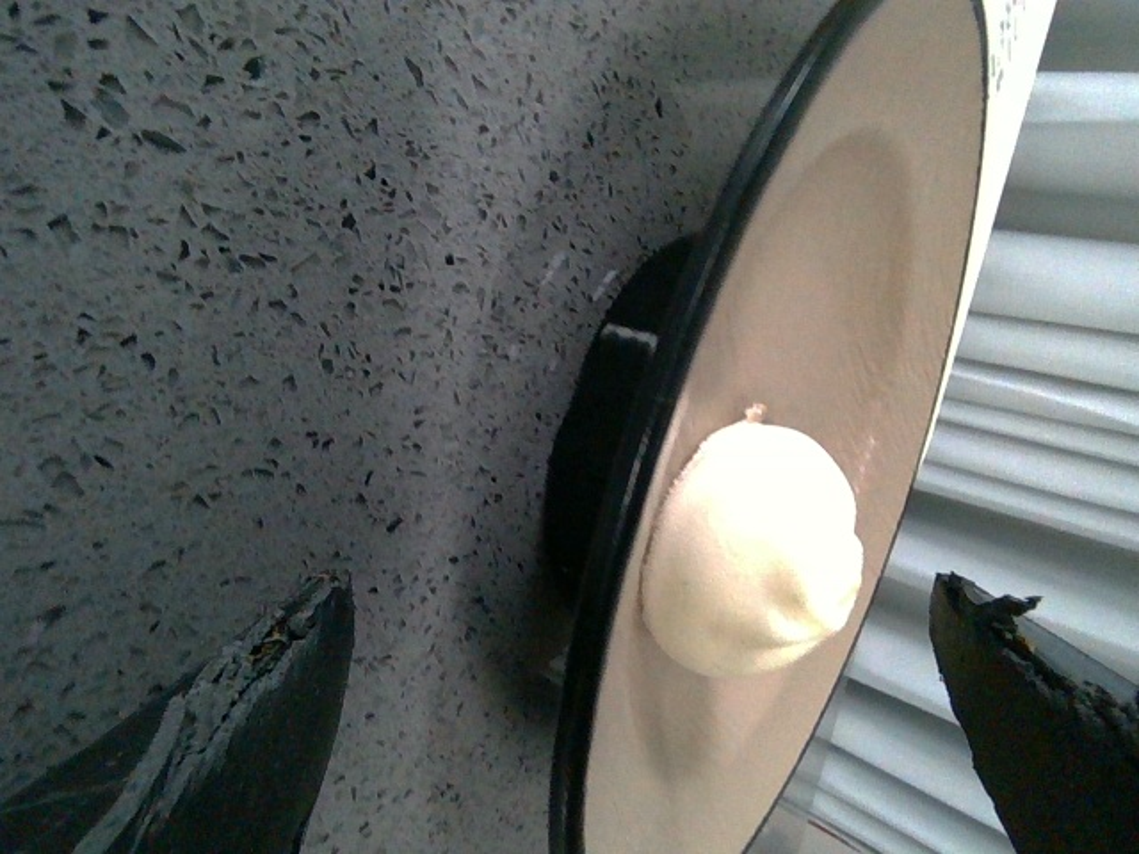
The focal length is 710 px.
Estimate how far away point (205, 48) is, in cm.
7.8
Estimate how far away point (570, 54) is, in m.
0.126
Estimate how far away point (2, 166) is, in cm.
6.7
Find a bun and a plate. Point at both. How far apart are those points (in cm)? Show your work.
Bun: at (757, 543), depth ≈ 13.7 cm
Plate: at (837, 267), depth ≈ 20.1 cm
Gap across the image ≈ 8.0 cm
Depth gap = 20.1 - 13.7 = 6.4 cm
Total distance = √(gap across the image² + depth gap²) = √(8.0² + 6.4²) = 10.2 cm
